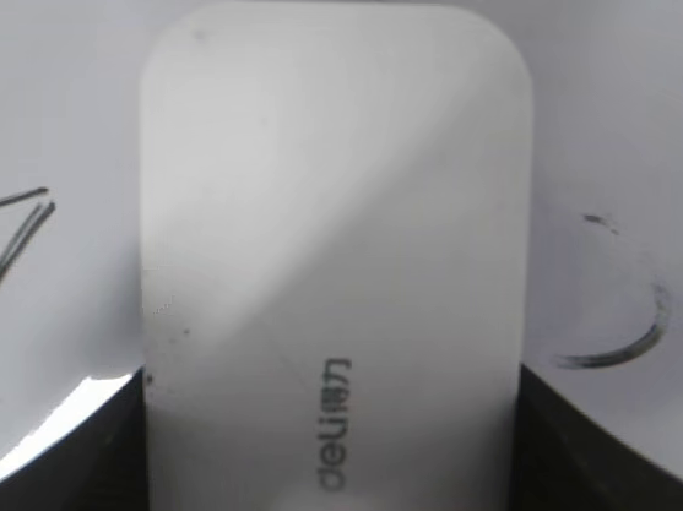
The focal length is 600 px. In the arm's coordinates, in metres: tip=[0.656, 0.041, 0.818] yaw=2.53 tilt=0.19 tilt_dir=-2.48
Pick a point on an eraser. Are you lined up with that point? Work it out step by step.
Eraser: pixel (330, 244)
Where the gripper would land: (329, 397)
Gap right in the image ≈ -0.001 m
Gap up in the image ≈ 0.035 m
Image right, in the arm's axes = (cos(yaw), sin(yaw)) = (cos(2.53), sin(2.53)) = (-0.819, 0.574)
Image up, in the arm's axes = (-sin(yaw), cos(yaw)) = (-0.574, -0.819)
Move = gap right × image right + gap up × image up = -0.001 × (-0.819, 0.574) + 0.035 × (-0.574, -0.819) = (-0.019, -0.029) m
Goal = tip + move = (0.656, 0.041) + (-0.019, -0.029) = (0.637, 0.012) m
Distance to move = √((-0.019)² + (-0.029)²) = 0.035 m
Lined up (within 0.02 m)? 0.035 ≥ 0.02, so no
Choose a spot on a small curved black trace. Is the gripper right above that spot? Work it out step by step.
Small curved black trace: pixel (625, 354)
Where the gripper would land: (329, 397)
Gap right in the image ≈ 0.072 m
Gap up in the image ≈ 0.000 m
Image right, in the arm's axes = (cos(yaw), sin(yaw)) = (cos(2.53), sin(2.53)) = (-0.819, 0.574)
Image up, in the arm's axes = (-sin(yaw), cos(yaw)) = (-0.574, -0.819)
Move = gap right × image right + gap up × image up = 0.072 × (-0.819, 0.574) + 0.000 × (-0.574, -0.819) = (-0.059, 0.041) m
Goal = tip + move = (0.656, 0.041) + (-0.059, 0.041) = (0.597, 0.082) m
Distance to move = √((-0.059)² + 0.041²) = 0.072 m
Lined up (within 0.02 m)? 0.072 ≥ 0.02, so no
